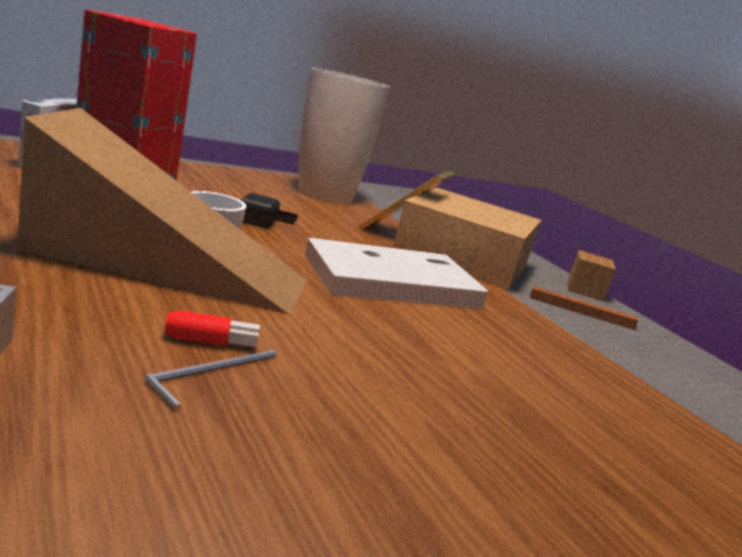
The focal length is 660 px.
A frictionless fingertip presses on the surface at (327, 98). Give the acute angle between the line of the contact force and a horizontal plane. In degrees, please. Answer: 1
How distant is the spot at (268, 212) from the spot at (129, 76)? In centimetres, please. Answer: 15.4
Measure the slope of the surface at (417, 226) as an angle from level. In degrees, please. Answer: 90
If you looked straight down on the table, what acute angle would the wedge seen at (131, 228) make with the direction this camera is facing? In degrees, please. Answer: 89
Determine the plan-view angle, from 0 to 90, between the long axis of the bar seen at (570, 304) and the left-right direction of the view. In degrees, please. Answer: 15
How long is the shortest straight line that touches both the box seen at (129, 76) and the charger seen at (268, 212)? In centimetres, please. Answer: 8.9
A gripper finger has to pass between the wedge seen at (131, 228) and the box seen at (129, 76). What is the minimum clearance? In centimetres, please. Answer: 10.3
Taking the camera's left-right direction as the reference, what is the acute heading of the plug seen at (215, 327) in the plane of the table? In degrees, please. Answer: 8
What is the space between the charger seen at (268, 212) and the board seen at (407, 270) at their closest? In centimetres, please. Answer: 5.1
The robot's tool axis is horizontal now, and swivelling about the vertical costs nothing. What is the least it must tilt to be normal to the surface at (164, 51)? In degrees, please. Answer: 0
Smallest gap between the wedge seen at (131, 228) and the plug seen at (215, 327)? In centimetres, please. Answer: 4.6
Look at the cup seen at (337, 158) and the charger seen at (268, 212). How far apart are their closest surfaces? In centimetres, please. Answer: 11.2
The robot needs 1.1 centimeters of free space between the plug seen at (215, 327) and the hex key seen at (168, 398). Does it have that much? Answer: no
